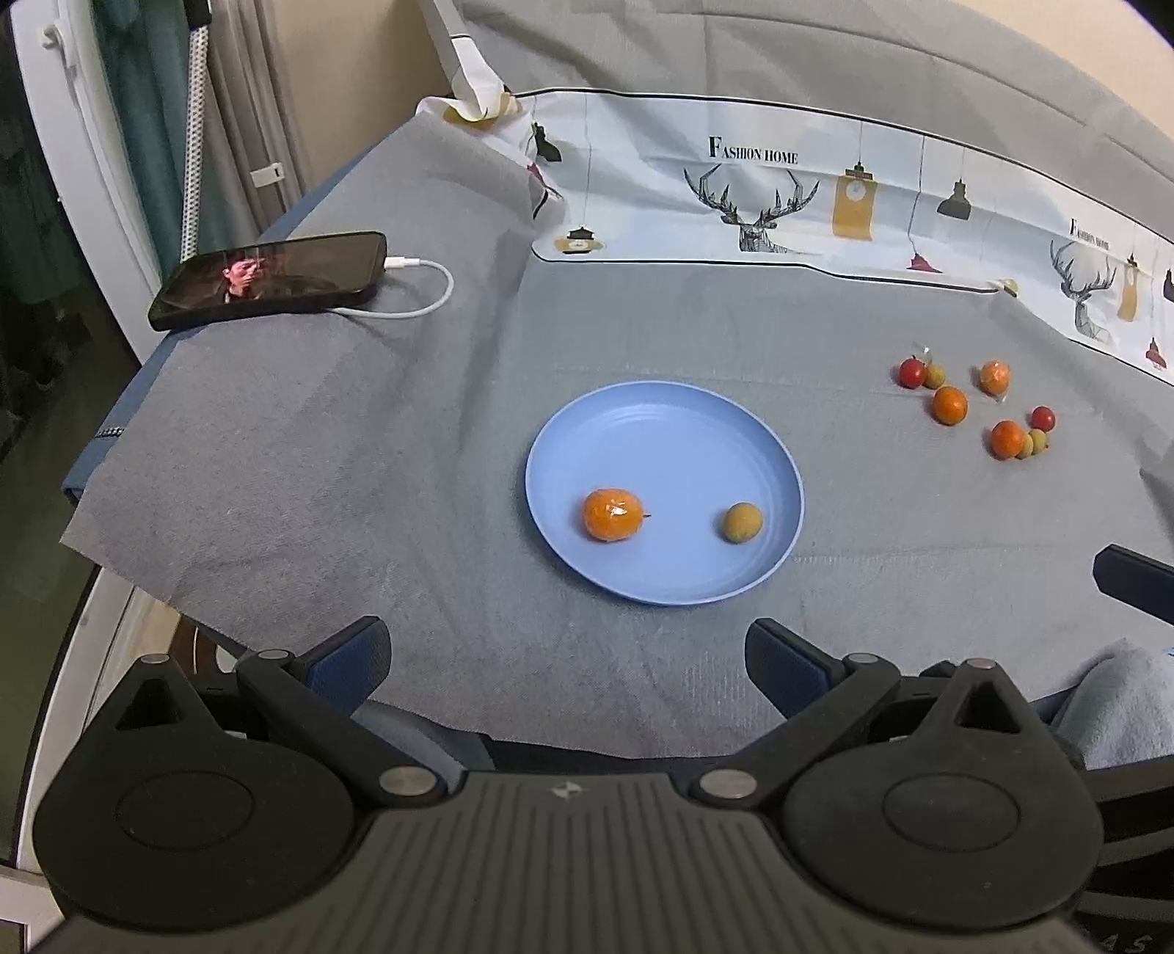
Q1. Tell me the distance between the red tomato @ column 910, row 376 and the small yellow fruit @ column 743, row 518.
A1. They're about 0.287 m apart.

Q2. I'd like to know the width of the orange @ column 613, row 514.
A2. About 0.041 m.

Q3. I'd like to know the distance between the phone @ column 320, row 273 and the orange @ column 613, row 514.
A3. That's roughly 0.244 m.

